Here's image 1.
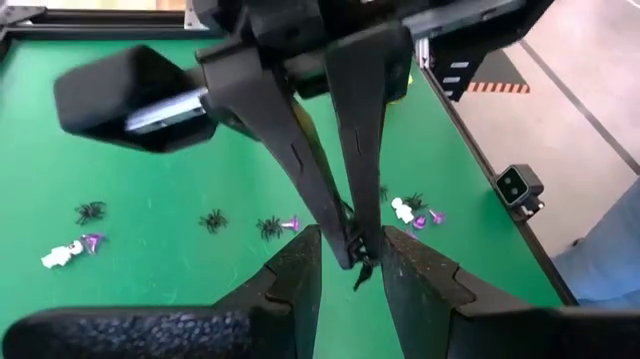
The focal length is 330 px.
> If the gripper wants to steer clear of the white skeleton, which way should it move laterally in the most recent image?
Right.
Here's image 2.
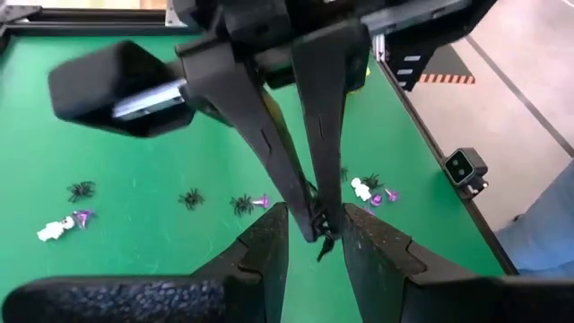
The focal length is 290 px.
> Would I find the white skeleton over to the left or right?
Left.
